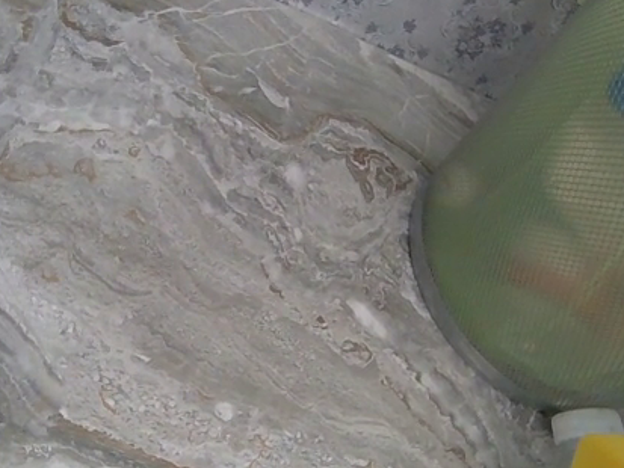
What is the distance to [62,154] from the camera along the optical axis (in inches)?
13.83

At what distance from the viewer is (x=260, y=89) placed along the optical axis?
1.448ft

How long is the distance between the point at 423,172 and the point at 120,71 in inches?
9.37

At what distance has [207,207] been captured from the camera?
376mm

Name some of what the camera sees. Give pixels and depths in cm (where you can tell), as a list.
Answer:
- white cap (590, 423)
- bin (590, 215): 29.3 cm

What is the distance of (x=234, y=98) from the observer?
42.7 cm

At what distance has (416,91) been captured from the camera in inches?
20.18

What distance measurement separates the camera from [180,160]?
0.38 metres

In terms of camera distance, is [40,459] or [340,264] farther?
[340,264]

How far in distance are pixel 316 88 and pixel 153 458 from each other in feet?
0.97

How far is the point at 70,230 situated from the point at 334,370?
177mm

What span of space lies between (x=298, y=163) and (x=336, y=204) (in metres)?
0.04

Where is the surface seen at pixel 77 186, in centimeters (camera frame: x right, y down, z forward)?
(-14.0, -2.9, 34.6)

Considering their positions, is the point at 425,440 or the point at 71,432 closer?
the point at 71,432

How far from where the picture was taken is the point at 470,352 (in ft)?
1.30

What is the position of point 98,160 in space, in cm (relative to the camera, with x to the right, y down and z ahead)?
(-13.2, -4.5, 35.9)

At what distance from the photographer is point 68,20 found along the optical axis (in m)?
0.40

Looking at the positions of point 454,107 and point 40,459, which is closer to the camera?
point 40,459
